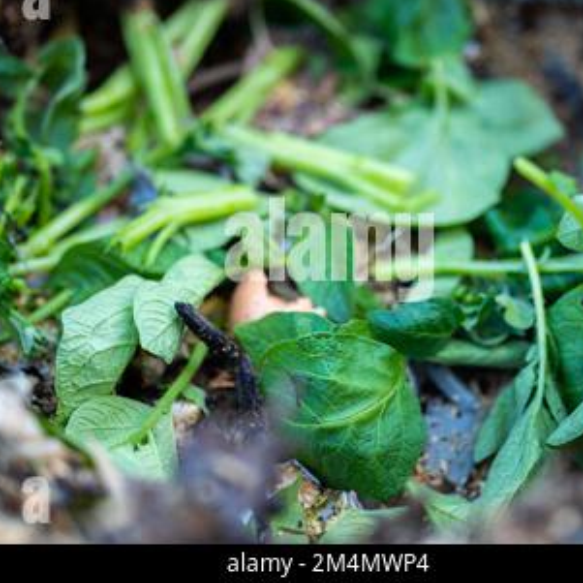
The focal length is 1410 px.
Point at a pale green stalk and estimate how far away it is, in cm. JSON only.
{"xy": [72, 217], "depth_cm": 68.4}
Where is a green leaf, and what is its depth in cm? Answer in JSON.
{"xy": [450, 148], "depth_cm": 74.4}
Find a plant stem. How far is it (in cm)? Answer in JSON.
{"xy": [485, 268], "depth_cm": 65.1}
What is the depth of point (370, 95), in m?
0.804
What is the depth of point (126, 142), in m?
0.755
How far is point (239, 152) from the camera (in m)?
0.726
